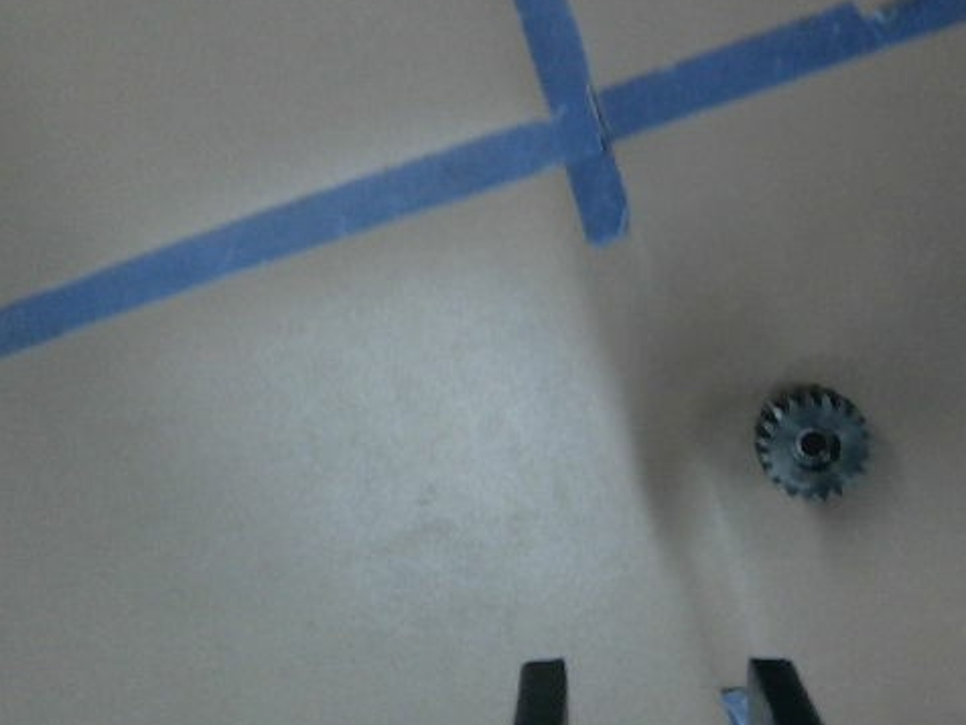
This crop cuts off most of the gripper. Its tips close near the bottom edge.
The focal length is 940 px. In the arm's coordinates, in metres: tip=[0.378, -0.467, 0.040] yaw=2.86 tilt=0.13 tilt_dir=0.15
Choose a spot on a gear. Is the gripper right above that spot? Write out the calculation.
Gear: at (810, 433)
Going straight down, the gripper lands at: (666, 607)
Error right in the picture ≈ 0.030 m
Error up in the picture ≈ 0.040 m
Picture right, in the arm's axes = (cos(yaw), sin(yaw)) = (cos(2.86), sin(2.86)) = (-0.961, 0.278)
Picture up, in the arm's axes = (-sin(yaw), cos(yaw)) = (-0.278, -0.961)
Move = error right × picture right + error up × picture up = 0.030 × (-0.961, 0.278) + 0.040 × (-0.278, -0.961) = (-0.040, -0.030) m
Goal = tip + move = (0.378, -0.467) + (-0.040, -0.030) = (0.338, -0.497) m
Length of the move = √((-0.040)² + (-0.030)²) = 0.050 m
Lined up (within 0.02 m)? 0.050 ≥ 0.02, so no
